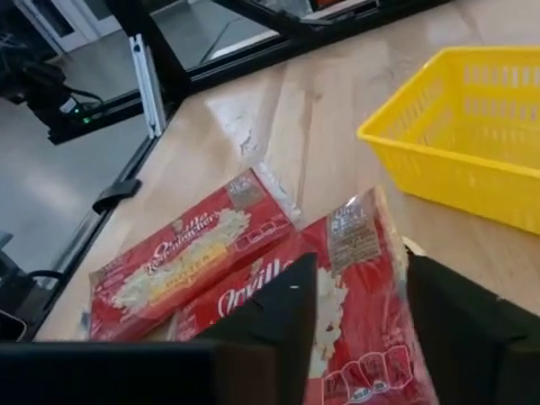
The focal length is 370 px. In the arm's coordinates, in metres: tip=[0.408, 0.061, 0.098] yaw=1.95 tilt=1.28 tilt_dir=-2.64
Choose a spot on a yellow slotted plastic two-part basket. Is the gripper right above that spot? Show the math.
Yellow slotted plastic two-part basket: pixel (524, 134)
Spot straight below the gripper: (424, 394)
Error right in the picture ~ 0.106 m
Error up in the picture ~ 0.155 m
Picture right, in the arm's axes = (cos(yaw), sin(yaw)) = (cos(1.95), sin(1.95)) = (-0.370, 0.929)
Picture up, in the arm's axes = (-sin(yaw), cos(yaw)) = (-0.929, -0.370)
Move = error right * picture right + error up * picture up = 0.106 * (-0.370, 0.929) + 0.155 * (-0.929, -0.370) = (-0.183, 0.041) m
Goal = tip + move = (0.408, 0.061) + (-0.183, 0.041) = (0.225, 0.102) m
Distance to move = sqrt((-0.183)**2 + 0.041**2) = 0.188 m
Lined up (within 0.02 m)? 0.188 >= 0.02, so no
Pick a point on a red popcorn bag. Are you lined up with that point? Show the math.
Red popcorn bag: pixel (230, 228)
Spot straight below the gripper: (424, 394)
Error right in the picture ~ -0.117 m
Error up in the picture ~ 0.132 m
Picture right, in the arm's axes = (cos(yaw), sin(yaw)) = (cos(1.95), sin(1.95)) = (-0.370, 0.929)
Picture up, in the arm's axes = (-sin(yaw), cos(yaw)) = (-0.929, -0.370)
Move = error right * picture right + error up * picture up = -0.117 * (-0.370, 0.929) + 0.132 * (-0.929, -0.370) = (-0.079, -0.158) m
Goal = tip + move = (0.408, 0.061) + (-0.079, -0.158) = (0.329, -0.097) m
Distance to move = sqrt((-0.079)**2 + (-0.158)**2) = 0.177 m
Lined up (within 0.02 m)? 0.177 >= 0.02, so no
